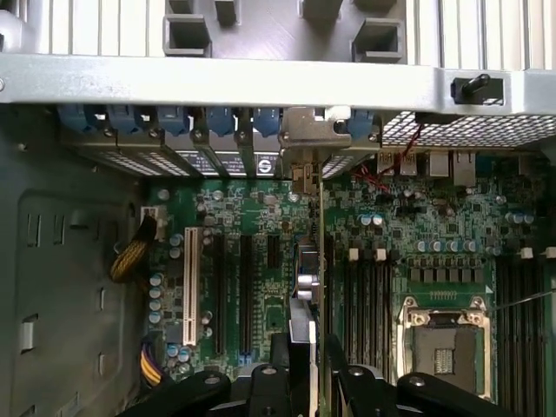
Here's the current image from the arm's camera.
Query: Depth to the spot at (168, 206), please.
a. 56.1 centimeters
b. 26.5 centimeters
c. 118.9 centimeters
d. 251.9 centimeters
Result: b
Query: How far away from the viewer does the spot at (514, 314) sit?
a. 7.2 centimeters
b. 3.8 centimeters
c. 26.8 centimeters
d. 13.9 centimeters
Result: c
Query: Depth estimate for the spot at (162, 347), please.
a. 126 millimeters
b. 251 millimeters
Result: b
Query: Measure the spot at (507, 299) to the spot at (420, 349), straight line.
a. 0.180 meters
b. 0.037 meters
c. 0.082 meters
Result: c
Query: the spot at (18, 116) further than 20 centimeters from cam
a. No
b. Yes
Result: a
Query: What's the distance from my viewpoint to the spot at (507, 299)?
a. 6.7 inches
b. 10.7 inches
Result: b
